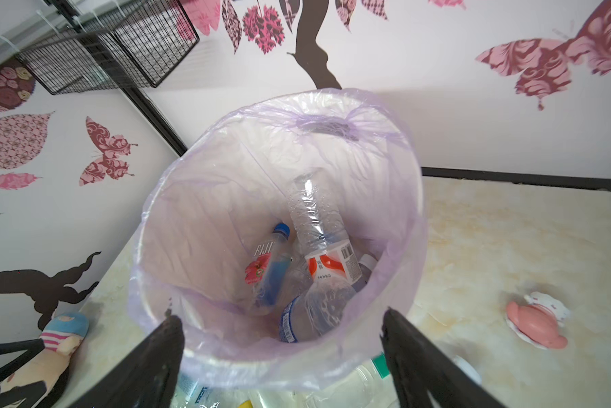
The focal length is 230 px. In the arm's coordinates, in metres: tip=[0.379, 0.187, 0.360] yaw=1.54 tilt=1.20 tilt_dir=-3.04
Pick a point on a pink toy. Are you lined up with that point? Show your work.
Pink toy: at (534, 320)
Going straight down, the gripper lands at: (312, 350)
Offset right in the picture ≈ 0.243 m
Offset up in the picture ≈ 0.063 m
Picture right, in the arm's axes = (cos(yaw), sin(yaw)) = (cos(1.54), sin(1.54)) = (0.031, 1.000)
Picture up, in the arm's axes = (-sin(yaw), cos(yaw)) = (-1.000, 0.031)
Move = offset right · picture right + offset up · picture up = 0.243 · (0.031, 1.000) + 0.063 · (-1.000, 0.031) = (-0.055, 0.245) m
Goal = tip + move = (0.379, 0.187) + (-0.055, 0.245) = (0.324, 0.432) m
Length of the move = √((-0.055)² + 0.245²) = 0.251 m
Lined up (within 0.02 m)? 0.251 ≥ 0.02, so no
